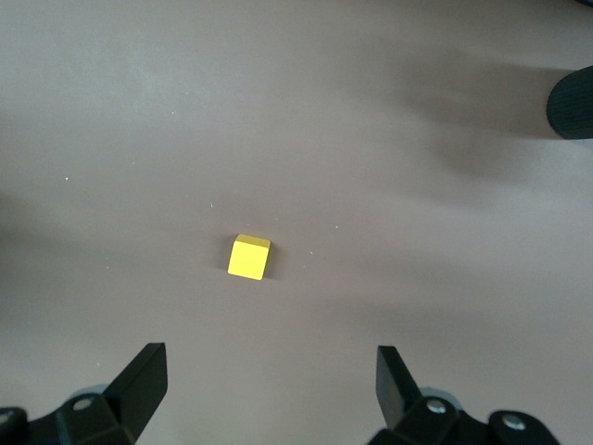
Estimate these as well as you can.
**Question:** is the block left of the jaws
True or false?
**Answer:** true

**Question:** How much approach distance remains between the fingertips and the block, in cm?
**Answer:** around 34.2 cm

